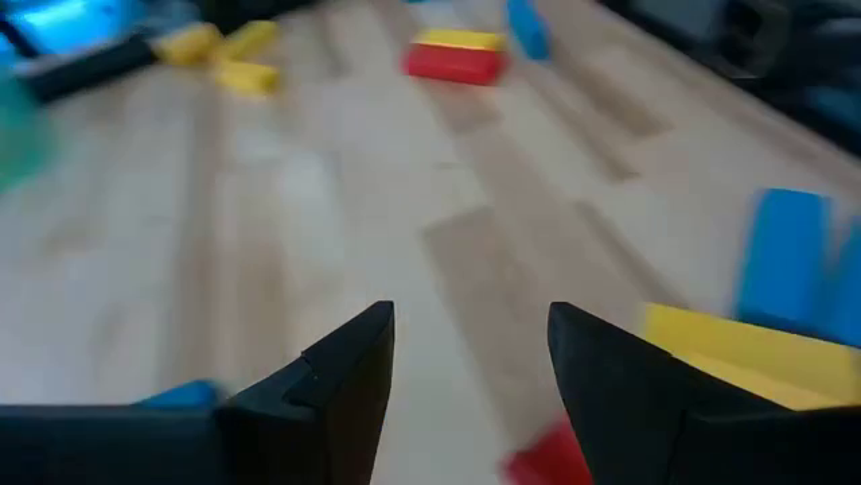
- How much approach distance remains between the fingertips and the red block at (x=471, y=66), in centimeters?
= 29
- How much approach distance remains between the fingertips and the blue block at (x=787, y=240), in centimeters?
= 9
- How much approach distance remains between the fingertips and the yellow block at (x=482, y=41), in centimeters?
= 31
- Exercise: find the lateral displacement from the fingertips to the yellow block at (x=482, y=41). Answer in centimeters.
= right: 3
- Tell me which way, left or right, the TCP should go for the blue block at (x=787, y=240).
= right
